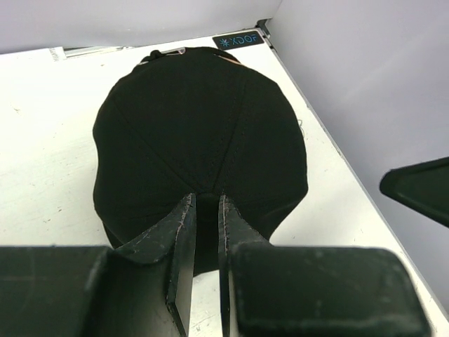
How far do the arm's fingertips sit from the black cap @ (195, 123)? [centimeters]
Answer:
4.7
